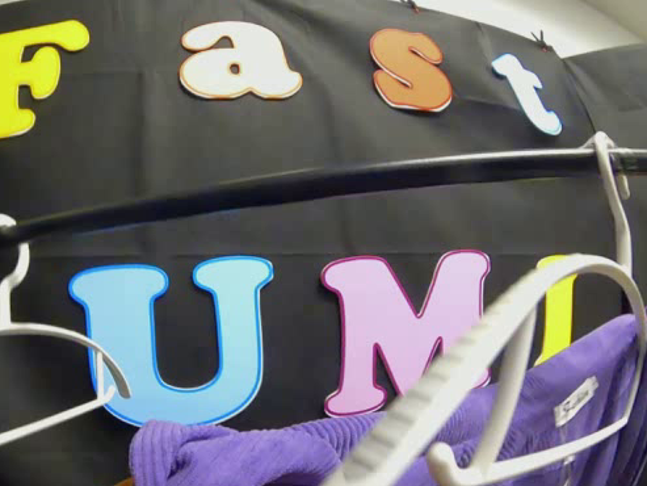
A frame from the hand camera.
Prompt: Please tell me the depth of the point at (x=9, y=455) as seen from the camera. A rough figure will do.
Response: Maybe 43 centimeters.

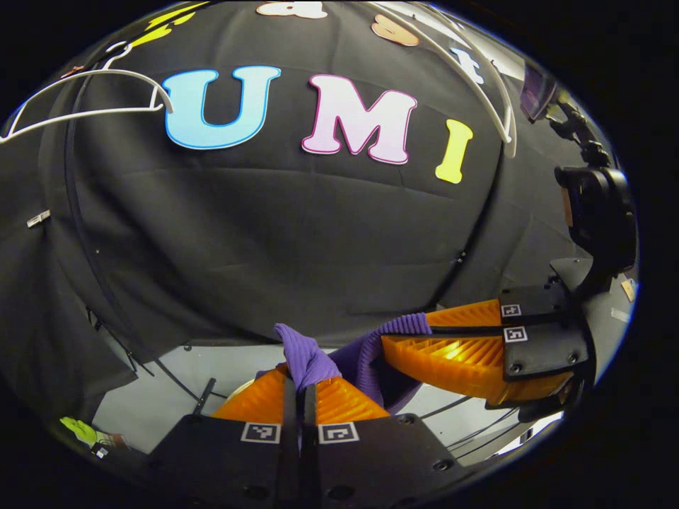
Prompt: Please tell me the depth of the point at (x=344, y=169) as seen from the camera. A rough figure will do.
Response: Maybe 57 centimeters.

